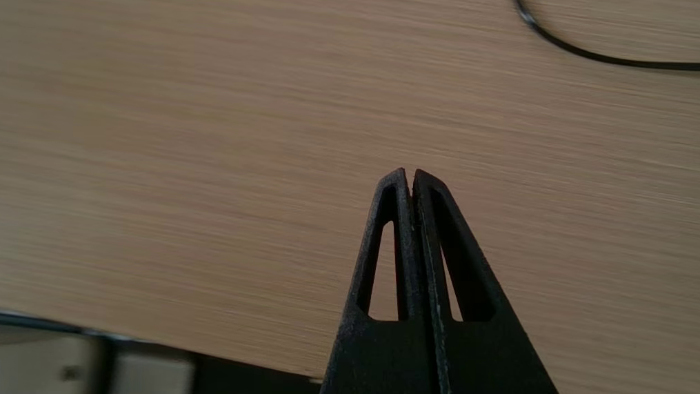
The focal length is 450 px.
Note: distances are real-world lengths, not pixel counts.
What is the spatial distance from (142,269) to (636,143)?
0.979 ft

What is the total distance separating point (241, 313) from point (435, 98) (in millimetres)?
171

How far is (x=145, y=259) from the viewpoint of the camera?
26.5 centimetres

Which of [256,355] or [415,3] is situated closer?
[256,355]

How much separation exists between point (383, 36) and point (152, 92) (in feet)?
0.51

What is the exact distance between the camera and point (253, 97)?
11.25 inches

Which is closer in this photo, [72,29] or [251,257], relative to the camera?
[251,257]

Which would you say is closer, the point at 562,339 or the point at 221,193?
the point at 562,339

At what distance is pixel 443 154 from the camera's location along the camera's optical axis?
26.2 cm

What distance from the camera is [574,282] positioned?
0.23 m

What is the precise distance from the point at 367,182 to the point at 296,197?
0.04 m

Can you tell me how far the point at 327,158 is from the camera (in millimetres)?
270

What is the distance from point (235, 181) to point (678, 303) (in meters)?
0.26

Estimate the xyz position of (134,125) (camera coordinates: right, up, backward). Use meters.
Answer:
(-0.137, 0.045, -0.289)

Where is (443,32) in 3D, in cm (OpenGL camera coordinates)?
(6.0, 10.6, -28.3)

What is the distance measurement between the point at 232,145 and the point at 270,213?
51 millimetres

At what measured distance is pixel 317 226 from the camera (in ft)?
0.85

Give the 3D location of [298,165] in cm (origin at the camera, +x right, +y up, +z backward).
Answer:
(-3.1, 1.9, -27.1)

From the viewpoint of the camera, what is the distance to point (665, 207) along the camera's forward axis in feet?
0.78

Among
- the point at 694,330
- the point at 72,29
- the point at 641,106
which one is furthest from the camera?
the point at 72,29

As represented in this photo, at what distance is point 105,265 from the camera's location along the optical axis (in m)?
0.27

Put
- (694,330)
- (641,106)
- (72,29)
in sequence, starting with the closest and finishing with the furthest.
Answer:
(694,330), (641,106), (72,29)

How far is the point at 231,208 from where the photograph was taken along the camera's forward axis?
0.27m
